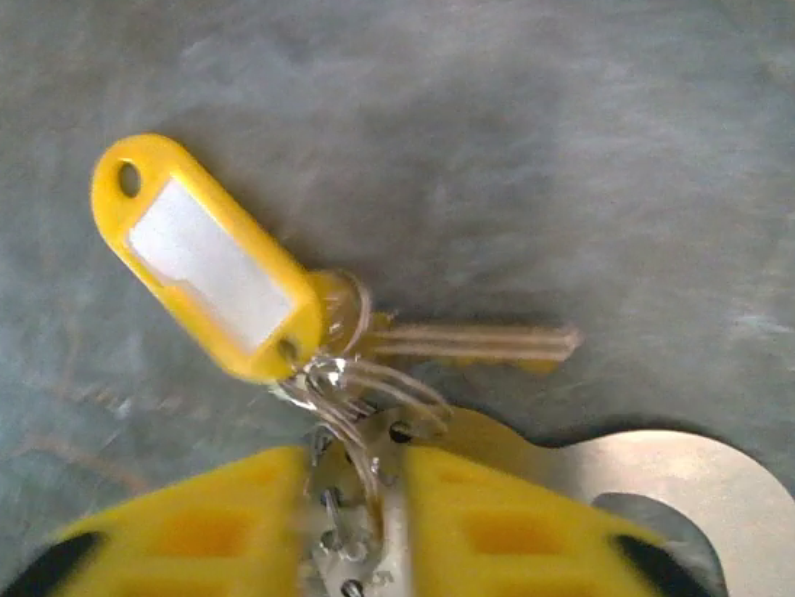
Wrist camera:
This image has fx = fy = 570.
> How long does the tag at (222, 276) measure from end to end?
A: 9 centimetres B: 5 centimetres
B
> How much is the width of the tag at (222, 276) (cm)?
2 centimetres
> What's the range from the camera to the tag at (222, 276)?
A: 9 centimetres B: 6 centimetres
A
